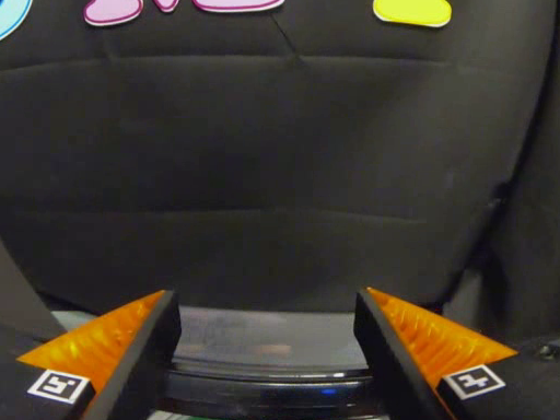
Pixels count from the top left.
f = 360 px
Judging from the image, how far is the surface at column 475, row 219 from the surface at column 532, row 308 (inches)?
Answer: 12.1
Which is farther out, the surface at column 532, row 308 or the surface at column 503, row 2?
Answer: surface at column 532, row 308
depth from camera for the surface at column 57, row 118
Answer in inches.
Answer: 22.6
Tell me which of the surface at column 475, row 219 and the surface at column 281, row 116 sits nearer to the lens.
Answer: surface at column 281, row 116
Distance from the surface at column 82, row 140 to the surface at column 57, row 118 (inches)?
Answer: 2.9
